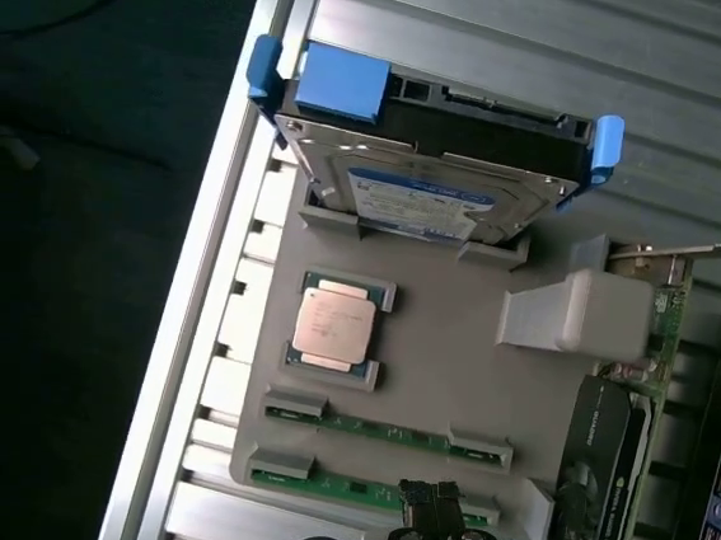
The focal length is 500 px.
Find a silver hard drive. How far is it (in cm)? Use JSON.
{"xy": [426, 188], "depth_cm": 19.5}
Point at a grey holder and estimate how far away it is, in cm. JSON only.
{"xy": [444, 367], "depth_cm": 30.3}
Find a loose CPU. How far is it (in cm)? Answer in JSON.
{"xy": [335, 327], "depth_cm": 28.9}
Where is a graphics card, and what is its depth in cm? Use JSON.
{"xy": [598, 455], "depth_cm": 24.6}
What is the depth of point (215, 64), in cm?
117.5
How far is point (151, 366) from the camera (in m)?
0.307
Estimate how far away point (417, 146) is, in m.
0.159
